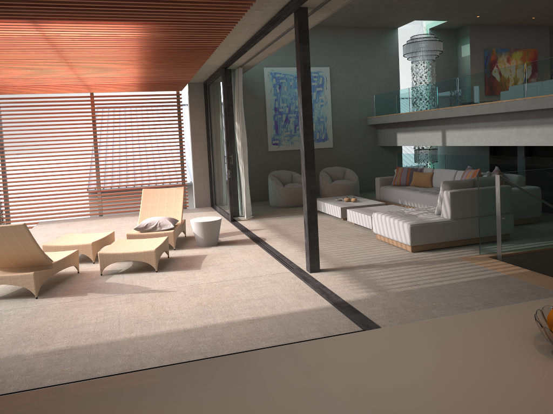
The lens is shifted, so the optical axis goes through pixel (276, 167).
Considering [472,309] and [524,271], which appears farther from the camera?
[524,271]

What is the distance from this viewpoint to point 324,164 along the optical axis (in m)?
12.2

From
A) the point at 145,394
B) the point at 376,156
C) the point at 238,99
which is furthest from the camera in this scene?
the point at 376,156

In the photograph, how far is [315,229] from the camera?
17.6 ft

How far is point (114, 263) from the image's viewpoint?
250 inches

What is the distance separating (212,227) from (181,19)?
129 inches

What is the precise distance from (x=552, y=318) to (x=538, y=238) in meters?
5.31

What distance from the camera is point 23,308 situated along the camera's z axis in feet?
15.5

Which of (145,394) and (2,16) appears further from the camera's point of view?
(2,16)

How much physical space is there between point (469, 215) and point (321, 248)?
197cm

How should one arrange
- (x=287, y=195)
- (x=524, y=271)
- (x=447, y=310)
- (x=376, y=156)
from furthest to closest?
(x=376, y=156) > (x=287, y=195) > (x=524, y=271) > (x=447, y=310)

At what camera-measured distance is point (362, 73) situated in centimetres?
1243

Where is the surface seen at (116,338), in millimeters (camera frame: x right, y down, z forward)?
(-1291, 1392, 3860)

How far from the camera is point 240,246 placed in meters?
6.99

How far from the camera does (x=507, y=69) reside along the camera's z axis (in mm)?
8029

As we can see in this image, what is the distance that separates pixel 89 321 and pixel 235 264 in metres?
2.07

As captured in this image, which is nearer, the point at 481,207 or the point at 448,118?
the point at 481,207

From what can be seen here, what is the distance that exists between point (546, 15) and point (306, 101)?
993 centimetres

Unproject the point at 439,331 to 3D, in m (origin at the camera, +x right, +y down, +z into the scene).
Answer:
(0.51, 0.52, 1.50)

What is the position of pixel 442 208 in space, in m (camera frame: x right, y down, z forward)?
(2.18, 0.55, 6.28)

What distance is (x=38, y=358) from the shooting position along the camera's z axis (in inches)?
140

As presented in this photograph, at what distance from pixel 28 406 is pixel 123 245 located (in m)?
5.23

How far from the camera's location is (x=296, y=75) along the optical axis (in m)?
11.9
